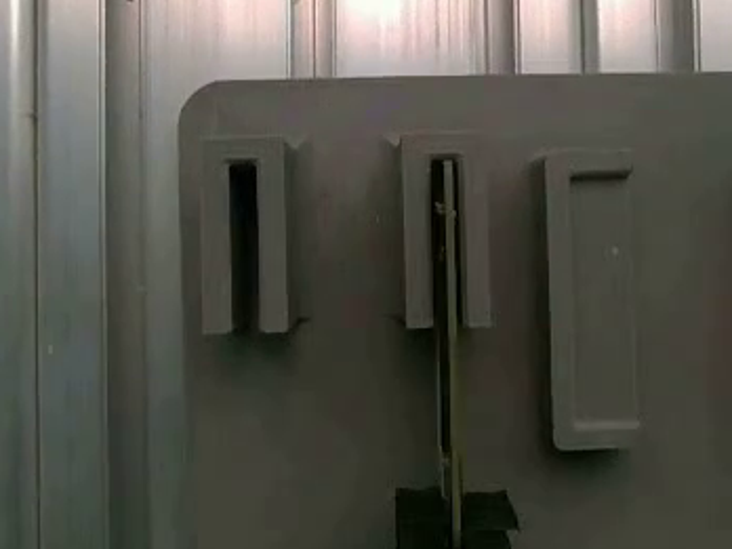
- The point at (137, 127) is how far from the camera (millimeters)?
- The camera is 180 millimeters from the point at (137, 127).
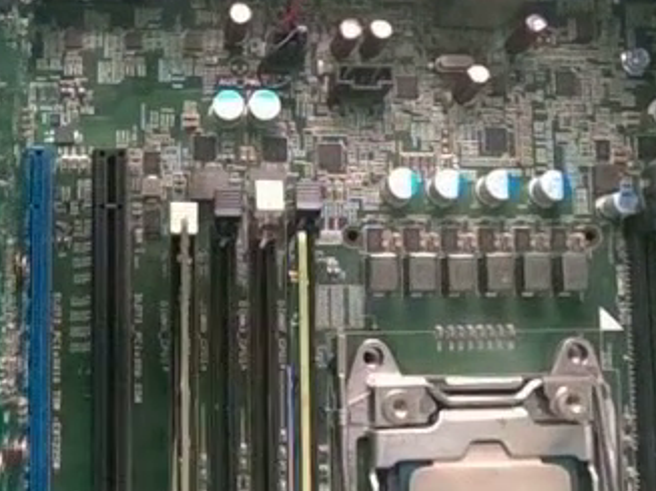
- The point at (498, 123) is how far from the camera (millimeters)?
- The camera is 225 millimeters from the point at (498, 123).
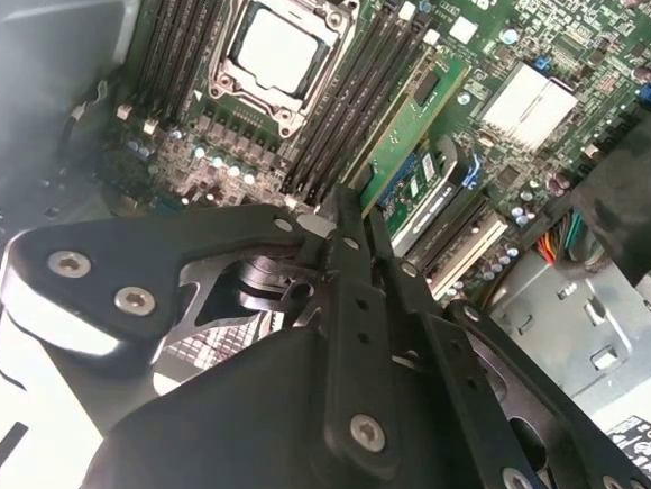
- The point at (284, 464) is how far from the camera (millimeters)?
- The camera is 64 millimeters from the point at (284, 464).
